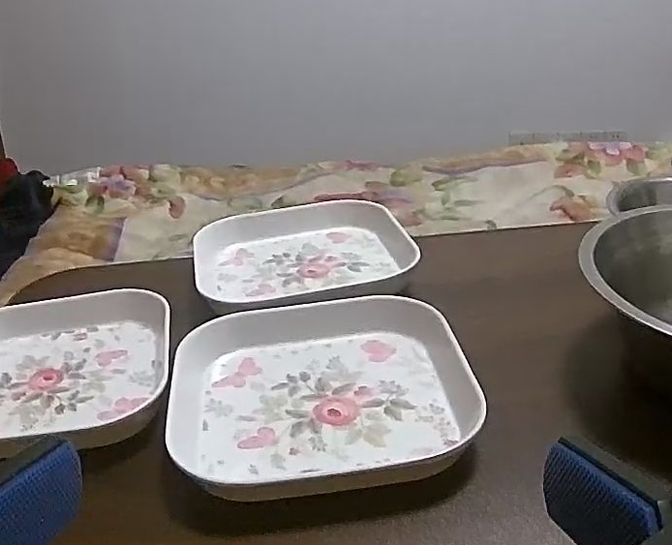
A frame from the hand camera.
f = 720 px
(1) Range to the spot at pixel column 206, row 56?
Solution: 218.5 cm
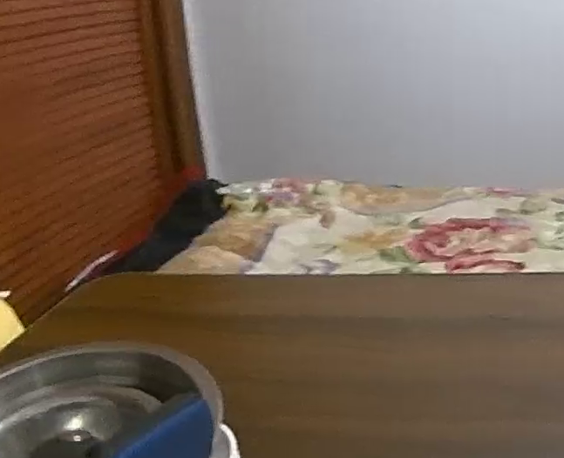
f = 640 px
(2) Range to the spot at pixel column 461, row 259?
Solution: 121.3 cm
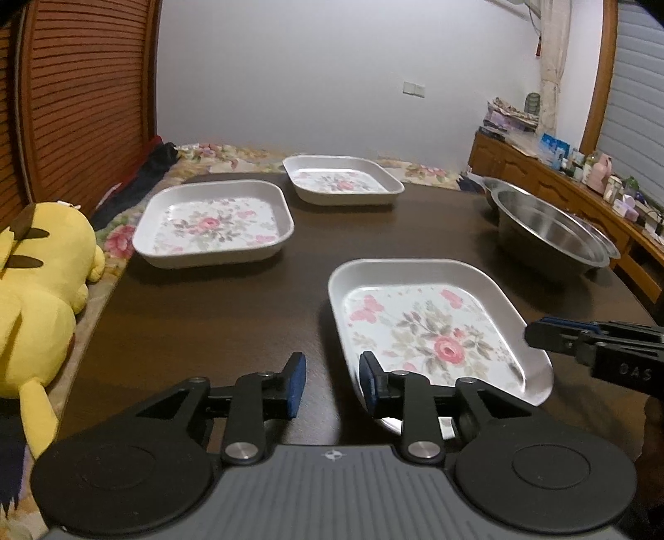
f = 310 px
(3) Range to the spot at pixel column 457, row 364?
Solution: 18.8 cm
